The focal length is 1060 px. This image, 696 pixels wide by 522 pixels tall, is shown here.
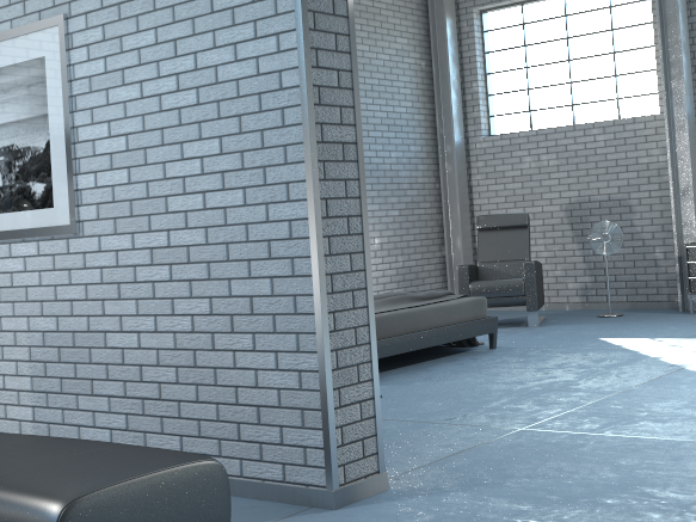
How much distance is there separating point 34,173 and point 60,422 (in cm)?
117

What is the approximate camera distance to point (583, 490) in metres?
3.97

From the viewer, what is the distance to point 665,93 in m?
10.3

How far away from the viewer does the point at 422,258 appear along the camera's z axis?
11971 mm

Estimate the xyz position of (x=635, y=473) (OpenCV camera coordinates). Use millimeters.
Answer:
(1131, 835, 4152)

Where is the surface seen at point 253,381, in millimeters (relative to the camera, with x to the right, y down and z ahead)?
(-369, 473, 4259)

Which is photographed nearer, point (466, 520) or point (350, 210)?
point (466, 520)

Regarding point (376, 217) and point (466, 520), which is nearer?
point (466, 520)

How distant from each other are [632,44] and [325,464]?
823 cm

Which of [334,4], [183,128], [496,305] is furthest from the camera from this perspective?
[496,305]

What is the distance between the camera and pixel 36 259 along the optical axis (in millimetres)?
5172

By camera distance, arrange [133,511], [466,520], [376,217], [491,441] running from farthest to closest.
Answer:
1. [376,217]
2. [491,441]
3. [466,520]
4. [133,511]

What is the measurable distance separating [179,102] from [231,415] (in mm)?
1304

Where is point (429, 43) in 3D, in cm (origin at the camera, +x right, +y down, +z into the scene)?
(95, -254, 1223)

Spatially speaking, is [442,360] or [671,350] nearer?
[671,350]

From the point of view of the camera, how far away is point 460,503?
3945 millimetres

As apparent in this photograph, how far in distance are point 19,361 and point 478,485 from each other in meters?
2.41

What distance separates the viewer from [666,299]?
10.8 m

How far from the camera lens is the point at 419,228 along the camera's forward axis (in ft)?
39.2

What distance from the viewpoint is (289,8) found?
401 cm

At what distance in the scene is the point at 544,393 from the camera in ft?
20.3

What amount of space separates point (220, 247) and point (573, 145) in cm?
769

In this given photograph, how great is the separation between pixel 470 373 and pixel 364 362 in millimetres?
3208
